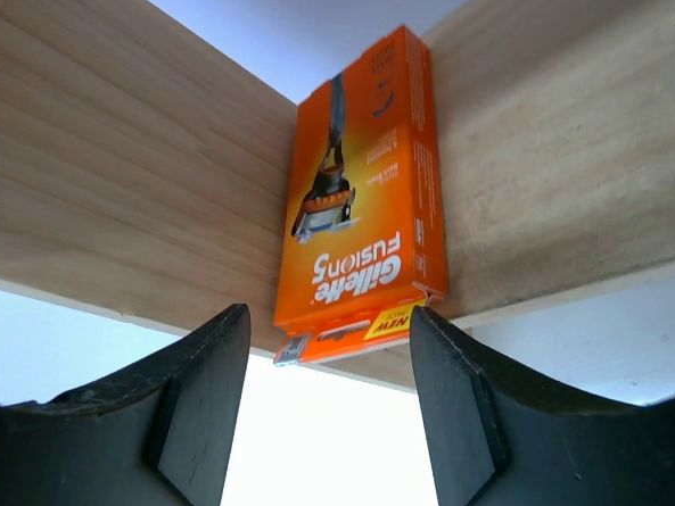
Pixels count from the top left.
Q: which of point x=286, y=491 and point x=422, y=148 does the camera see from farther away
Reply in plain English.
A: Comparing how far point x=286, y=491 and point x=422, y=148 are from the camera, the farther is point x=286, y=491.
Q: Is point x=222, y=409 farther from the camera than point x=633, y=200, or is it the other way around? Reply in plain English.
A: Between point x=222, y=409 and point x=633, y=200, the greater distance from the camera belongs to point x=633, y=200.
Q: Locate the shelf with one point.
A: x=105, y=185
